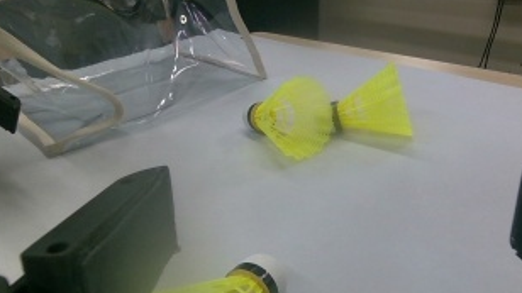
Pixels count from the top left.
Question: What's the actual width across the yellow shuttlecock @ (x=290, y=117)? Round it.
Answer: Best guess: 0.06 meters.

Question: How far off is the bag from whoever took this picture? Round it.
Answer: 0.33 meters from the camera.

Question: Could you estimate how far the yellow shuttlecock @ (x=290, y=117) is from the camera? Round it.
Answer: 0.30 meters or so.

